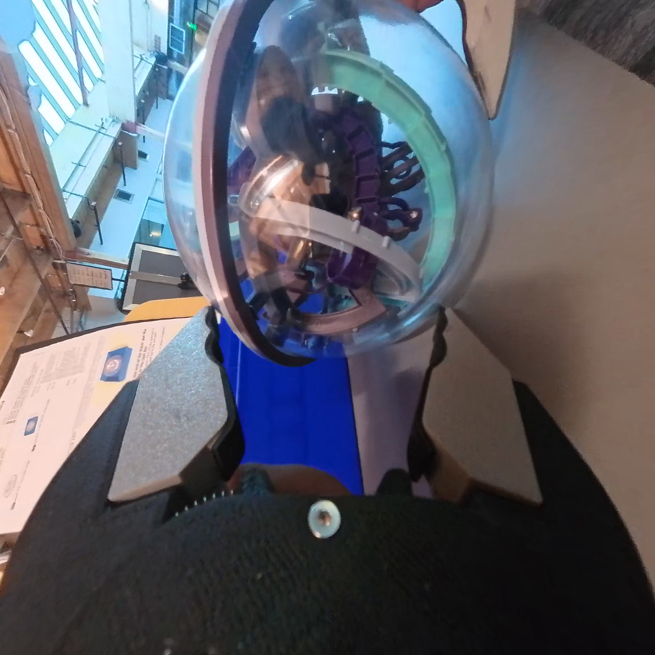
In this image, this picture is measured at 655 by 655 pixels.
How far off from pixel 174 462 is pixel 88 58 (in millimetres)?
7874

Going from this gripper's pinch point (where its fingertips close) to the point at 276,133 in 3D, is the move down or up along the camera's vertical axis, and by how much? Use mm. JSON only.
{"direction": "up", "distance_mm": 46}

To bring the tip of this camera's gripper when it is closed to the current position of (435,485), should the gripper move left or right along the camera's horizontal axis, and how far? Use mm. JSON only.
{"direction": "right", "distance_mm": 27}

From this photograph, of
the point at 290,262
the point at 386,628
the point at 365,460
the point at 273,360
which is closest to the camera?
the point at 386,628

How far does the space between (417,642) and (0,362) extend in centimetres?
620.2

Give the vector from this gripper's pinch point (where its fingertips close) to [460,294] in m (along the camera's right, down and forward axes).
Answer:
(0.078, -0.004, 0.008)

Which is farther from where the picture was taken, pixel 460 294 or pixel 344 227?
pixel 460 294

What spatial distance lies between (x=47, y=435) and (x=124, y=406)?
50.8cm

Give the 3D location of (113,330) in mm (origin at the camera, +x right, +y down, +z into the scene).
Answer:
(-367, 4, 471)

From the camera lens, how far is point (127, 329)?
46.7 centimetres

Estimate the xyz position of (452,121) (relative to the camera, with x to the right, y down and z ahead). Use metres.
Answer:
(0.044, -0.072, 0.096)

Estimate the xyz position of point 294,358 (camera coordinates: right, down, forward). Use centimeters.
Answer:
(-1.6, 1.5, 13.0)

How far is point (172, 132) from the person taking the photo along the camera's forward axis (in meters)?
0.09

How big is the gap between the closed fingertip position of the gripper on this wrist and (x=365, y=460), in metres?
0.14

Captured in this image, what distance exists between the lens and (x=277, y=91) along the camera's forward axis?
8.4 cm

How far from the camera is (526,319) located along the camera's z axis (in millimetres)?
129

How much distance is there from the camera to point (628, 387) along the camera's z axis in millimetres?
97

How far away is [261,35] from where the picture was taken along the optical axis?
8.0 centimetres

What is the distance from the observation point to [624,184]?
10.5cm

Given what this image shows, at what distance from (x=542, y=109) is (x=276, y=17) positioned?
5.30 inches

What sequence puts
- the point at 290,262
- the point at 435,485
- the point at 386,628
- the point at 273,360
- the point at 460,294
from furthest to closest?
the point at 460,294 > the point at 273,360 > the point at 290,262 > the point at 435,485 > the point at 386,628

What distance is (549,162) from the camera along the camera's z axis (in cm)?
13.0

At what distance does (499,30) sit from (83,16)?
757.2cm

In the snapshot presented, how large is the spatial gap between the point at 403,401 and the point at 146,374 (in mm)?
156

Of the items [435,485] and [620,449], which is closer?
[435,485]

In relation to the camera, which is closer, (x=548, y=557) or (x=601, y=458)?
(x=548, y=557)

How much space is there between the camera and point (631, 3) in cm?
71.4
